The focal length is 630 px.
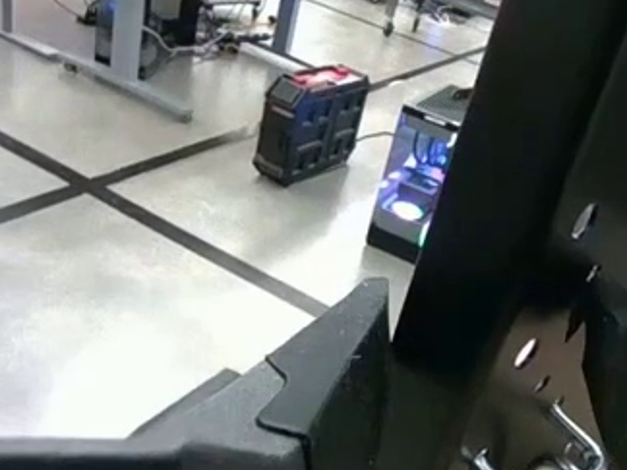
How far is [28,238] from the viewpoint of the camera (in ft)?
6.051

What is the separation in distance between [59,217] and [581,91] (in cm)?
201.9

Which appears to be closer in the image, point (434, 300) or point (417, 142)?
point (434, 300)

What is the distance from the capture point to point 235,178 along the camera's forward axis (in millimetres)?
2325

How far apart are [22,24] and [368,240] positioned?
80.18 inches

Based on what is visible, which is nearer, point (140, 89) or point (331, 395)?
point (331, 395)

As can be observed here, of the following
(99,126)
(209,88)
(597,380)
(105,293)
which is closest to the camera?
(597,380)

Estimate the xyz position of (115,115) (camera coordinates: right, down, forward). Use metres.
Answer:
(-0.746, -0.468, 2.580)

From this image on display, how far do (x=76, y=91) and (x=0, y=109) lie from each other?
0.317 m

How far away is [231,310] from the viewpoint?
174.0 cm

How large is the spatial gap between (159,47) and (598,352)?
3.177 metres

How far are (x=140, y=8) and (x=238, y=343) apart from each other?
1644mm

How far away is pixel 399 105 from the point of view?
126.57 inches

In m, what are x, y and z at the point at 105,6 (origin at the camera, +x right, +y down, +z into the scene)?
(-0.875, -0.986, 2.849)

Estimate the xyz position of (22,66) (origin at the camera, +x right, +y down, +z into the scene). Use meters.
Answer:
(-1.166, -0.695, 2.785)

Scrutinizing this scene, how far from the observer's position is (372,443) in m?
0.088

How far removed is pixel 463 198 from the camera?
8.9 cm

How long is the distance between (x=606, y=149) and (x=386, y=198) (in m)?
2.010

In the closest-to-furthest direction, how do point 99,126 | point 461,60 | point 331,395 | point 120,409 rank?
point 331,395
point 120,409
point 99,126
point 461,60

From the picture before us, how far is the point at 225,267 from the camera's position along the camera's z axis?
188.8 cm

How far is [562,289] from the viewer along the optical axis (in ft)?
0.313

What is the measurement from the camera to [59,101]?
2581mm

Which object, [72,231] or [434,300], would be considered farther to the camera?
[72,231]
